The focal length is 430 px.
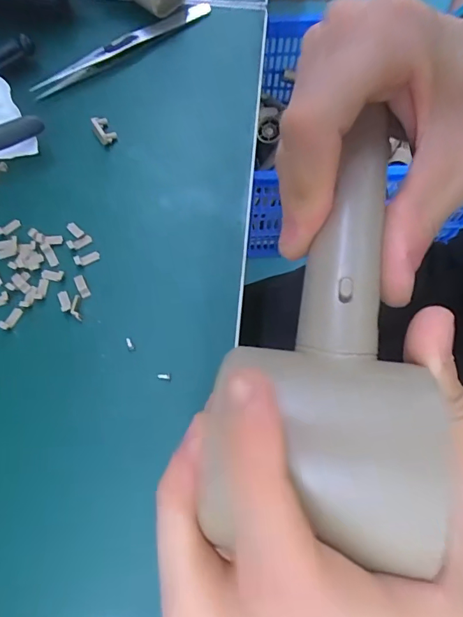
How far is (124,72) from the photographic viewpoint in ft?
0.87

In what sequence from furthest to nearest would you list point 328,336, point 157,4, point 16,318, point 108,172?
point 157,4, point 108,172, point 16,318, point 328,336

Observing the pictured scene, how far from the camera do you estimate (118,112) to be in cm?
25.3

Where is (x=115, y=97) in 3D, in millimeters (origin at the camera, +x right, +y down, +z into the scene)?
(-69, -126, 255)

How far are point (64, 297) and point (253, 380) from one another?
0.481 ft

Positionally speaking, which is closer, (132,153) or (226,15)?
(132,153)

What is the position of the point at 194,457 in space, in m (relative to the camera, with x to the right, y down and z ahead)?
(-0.009, 0.039, 0.111)

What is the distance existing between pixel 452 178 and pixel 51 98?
0.23 m

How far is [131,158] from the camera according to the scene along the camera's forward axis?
0.24 meters

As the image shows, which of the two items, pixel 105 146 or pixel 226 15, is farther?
pixel 226 15

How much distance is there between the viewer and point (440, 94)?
0.459 feet

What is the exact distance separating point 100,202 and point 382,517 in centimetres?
20.2

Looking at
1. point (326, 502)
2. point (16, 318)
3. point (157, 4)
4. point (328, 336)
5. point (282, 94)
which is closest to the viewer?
point (326, 502)

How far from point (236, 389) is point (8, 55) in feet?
0.88

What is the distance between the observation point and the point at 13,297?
0.690 ft

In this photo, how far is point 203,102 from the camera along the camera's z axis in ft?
0.87

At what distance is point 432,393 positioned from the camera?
11.5 cm

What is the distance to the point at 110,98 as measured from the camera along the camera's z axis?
0.25 meters

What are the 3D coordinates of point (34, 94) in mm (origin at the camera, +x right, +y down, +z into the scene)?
(-114, -125, 248)

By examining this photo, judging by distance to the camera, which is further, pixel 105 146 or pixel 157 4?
pixel 157 4

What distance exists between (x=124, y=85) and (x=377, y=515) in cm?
26.5

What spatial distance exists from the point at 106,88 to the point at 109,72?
1.3cm

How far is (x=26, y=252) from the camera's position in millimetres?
220
